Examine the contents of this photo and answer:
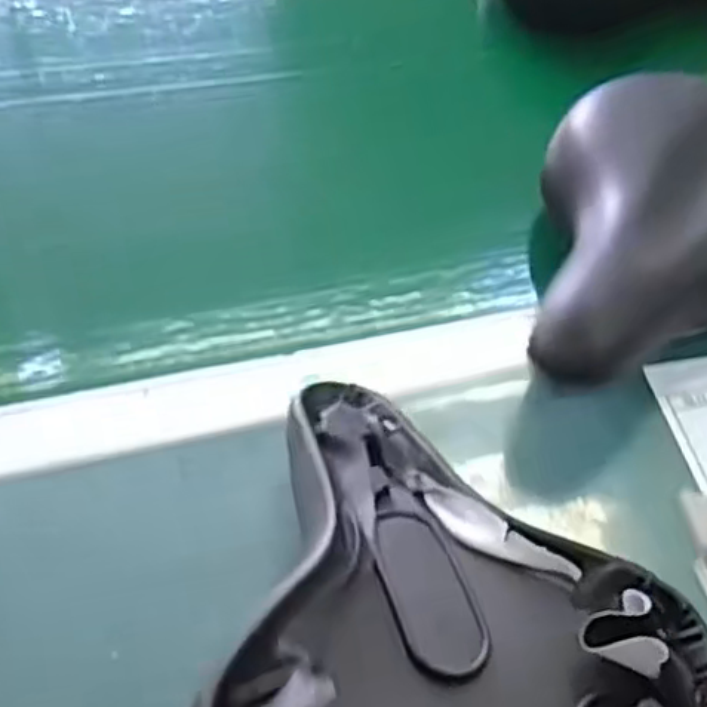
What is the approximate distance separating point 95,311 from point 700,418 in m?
0.463

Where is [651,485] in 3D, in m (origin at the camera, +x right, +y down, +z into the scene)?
(0.144, 0.064, 0.445)

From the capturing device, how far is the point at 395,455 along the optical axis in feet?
1.353

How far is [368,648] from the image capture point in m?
0.324

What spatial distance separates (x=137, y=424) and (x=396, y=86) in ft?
1.313

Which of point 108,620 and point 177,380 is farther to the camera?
point 177,380

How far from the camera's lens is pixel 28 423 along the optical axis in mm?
481

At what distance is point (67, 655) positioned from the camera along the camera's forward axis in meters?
0.400

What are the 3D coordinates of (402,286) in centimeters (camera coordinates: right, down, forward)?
(3.0, -3.7, 55.1)

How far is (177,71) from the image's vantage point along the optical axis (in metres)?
0.697

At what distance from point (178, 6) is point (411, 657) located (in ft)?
1.860

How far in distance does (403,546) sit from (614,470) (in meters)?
0.136

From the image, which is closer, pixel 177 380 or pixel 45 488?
pixel 45 488

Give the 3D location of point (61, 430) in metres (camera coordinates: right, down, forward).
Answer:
(-0.135, 0.038, 0.480)

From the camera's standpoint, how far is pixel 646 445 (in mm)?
462

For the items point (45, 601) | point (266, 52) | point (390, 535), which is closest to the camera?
point (390, 535)

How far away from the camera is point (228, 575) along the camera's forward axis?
1.390 feet

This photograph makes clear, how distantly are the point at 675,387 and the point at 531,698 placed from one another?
0.218m

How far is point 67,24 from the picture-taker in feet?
2.378

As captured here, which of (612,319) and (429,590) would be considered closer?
(429,590)

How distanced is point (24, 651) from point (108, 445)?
0.360ft

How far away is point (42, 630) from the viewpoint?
1.335 ft

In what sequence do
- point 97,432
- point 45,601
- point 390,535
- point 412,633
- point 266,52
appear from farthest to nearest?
point 266,52 > point 97,432 > point 45,601 > point 390,535 > point 412,633
